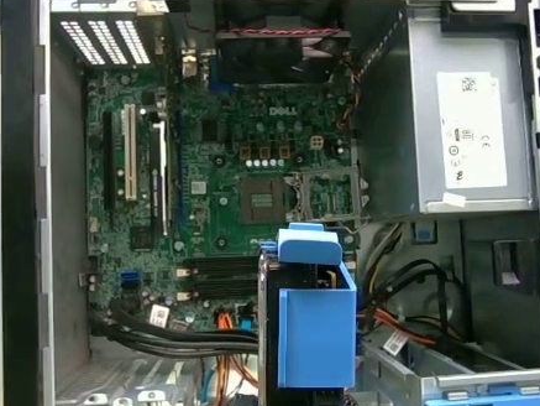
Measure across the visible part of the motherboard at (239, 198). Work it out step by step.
Actual span ≈ 24.6 cm
Endpoints: (88, 198), (361, 198)
Span in the image = 361 − 88 = 273 px
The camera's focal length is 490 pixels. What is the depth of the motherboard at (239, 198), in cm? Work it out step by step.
Depth = focal length × actual span ÷ span in the image = 490 × 24.6 ÷ 273 = 44.2 cm
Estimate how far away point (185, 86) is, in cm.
45.4
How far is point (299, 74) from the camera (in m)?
0.39
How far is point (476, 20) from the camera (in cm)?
32.3
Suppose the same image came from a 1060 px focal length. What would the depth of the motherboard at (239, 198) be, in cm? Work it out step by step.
Depth = focal length × actual span ÷ span in the image = 1060 × 24.6 ÷ 273 = 95.5 cm
